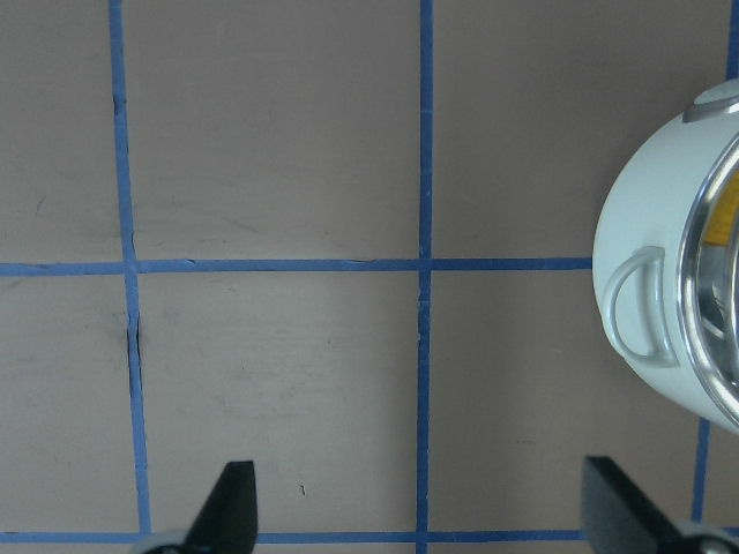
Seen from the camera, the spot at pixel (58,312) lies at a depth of 17.2 in.
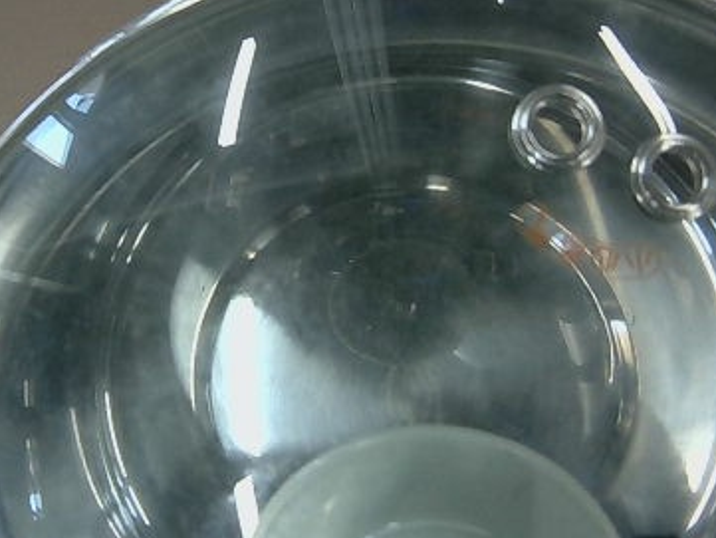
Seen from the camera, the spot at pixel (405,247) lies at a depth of 10.0 in.
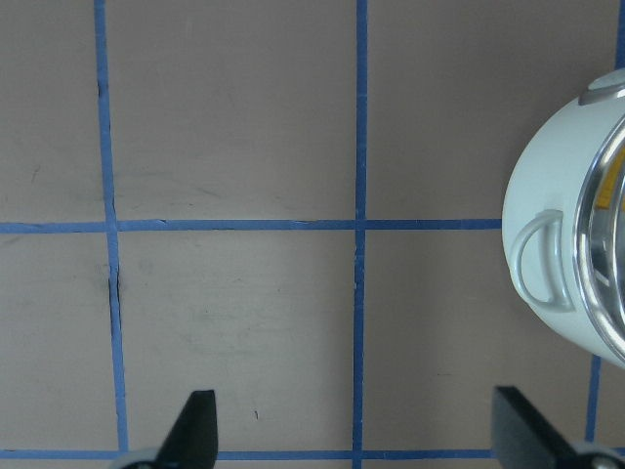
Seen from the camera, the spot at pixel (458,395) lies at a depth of 17.9 in.
